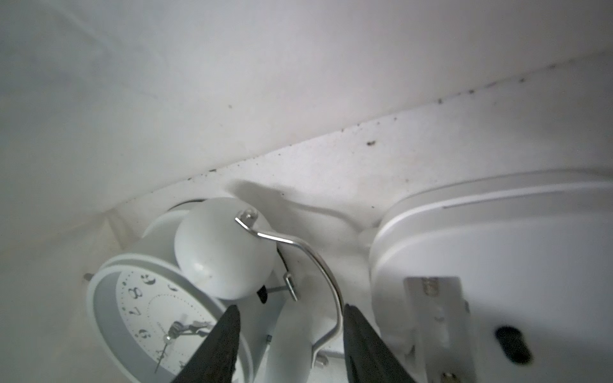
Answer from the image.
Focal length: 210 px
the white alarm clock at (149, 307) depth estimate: 12.9 centimetres
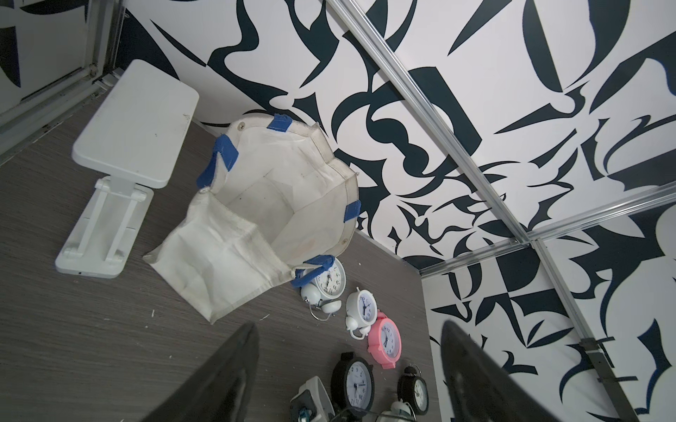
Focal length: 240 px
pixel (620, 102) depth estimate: 50.0 centimetres
